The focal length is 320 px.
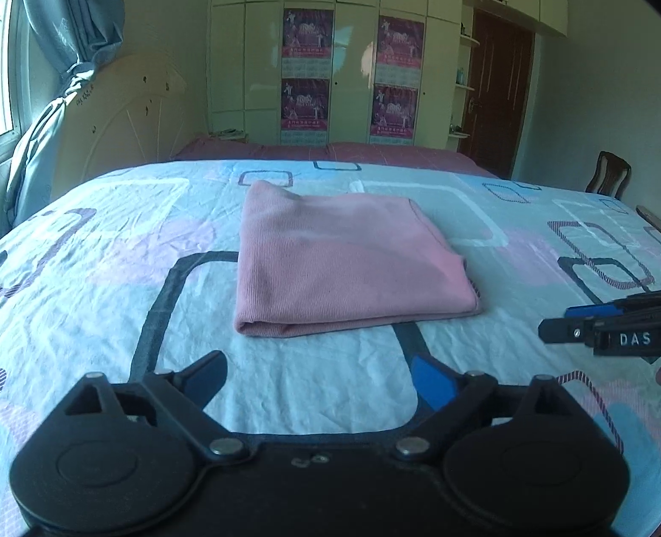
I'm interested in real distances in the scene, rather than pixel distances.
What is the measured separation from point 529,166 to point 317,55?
267.2 cm

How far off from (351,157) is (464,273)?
5.042 ft

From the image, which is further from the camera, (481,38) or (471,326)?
(481,38)

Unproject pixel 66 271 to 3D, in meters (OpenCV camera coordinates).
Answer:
(-0.333, 0.000, 0.297)

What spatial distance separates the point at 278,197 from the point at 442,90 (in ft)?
8.750

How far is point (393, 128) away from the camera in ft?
8.329

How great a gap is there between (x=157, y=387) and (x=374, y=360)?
200 mm

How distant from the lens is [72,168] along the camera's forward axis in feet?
2.396

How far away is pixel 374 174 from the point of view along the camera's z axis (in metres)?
0.684

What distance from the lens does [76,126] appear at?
703 millimetres

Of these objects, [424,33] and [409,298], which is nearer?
[409,298]

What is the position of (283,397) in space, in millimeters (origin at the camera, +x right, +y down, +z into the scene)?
(-33, 93, 213)

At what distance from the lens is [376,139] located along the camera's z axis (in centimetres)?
258.5

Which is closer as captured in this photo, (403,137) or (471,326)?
(471,326)

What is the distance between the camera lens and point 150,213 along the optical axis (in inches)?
17.50

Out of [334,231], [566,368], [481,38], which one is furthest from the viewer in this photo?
[481,38]

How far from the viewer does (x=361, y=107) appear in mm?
2421

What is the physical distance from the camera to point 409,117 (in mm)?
2495

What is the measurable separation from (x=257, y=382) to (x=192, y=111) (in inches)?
87.70

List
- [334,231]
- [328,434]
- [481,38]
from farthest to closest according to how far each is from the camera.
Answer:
[481,38] > [334,231] > [328,434]

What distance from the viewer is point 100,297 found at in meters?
0.273

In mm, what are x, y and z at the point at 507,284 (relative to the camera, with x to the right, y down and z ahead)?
(233, 18, 369)

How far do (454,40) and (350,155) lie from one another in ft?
5.523
